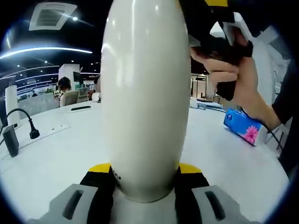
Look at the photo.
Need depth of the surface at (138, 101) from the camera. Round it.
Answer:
Estimated at 0.05 meters.
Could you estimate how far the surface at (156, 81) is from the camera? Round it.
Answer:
The camera is 0.05 meters from the surface at (156, 81).
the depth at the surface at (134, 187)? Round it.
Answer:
Roughly 0.06 meters.
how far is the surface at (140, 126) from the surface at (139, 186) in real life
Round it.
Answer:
Best guess: 0.05 meters.
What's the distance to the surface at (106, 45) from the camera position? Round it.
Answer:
About 0.05 meters from the camera.
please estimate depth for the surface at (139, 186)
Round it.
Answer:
Maybe 0.06 meters.
